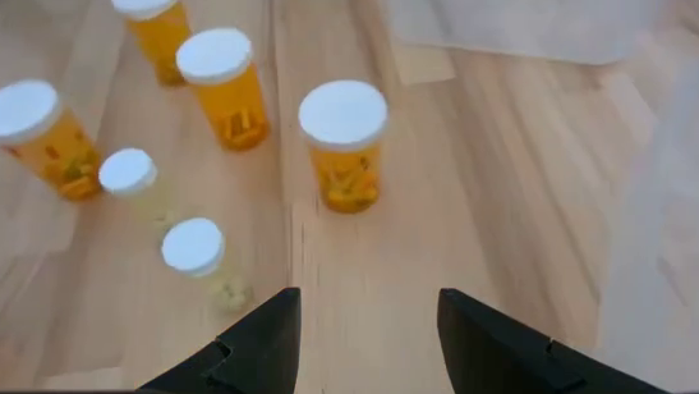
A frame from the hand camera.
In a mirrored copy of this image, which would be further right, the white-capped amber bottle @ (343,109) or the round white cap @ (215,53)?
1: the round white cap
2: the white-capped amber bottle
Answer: 1
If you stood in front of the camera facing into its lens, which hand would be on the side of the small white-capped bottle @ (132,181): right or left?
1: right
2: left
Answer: 1
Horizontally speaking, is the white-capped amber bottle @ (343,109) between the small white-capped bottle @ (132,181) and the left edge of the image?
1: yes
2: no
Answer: 2
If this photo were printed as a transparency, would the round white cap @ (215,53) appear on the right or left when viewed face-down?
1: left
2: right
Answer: 2
